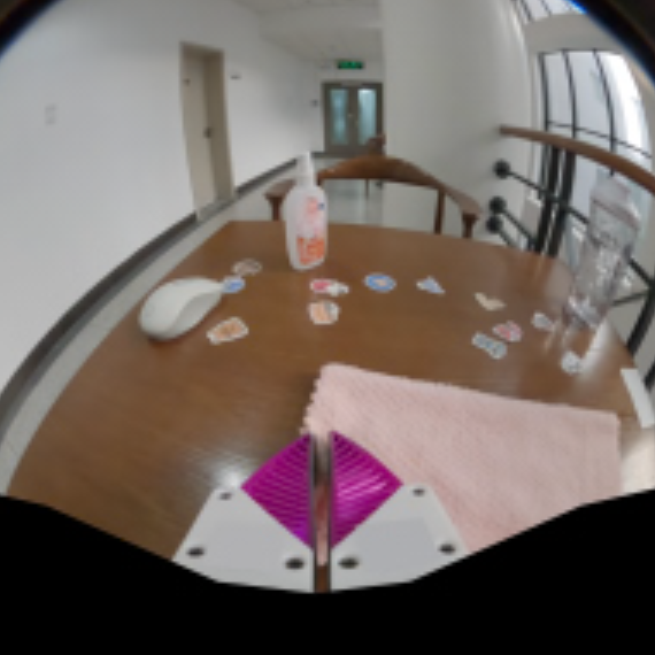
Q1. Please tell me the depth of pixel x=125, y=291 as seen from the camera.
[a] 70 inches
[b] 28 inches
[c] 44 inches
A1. a

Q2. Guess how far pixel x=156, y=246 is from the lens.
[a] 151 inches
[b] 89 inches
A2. b

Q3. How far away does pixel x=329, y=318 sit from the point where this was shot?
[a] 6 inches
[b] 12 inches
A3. b

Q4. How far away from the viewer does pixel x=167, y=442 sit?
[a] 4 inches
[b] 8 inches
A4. b

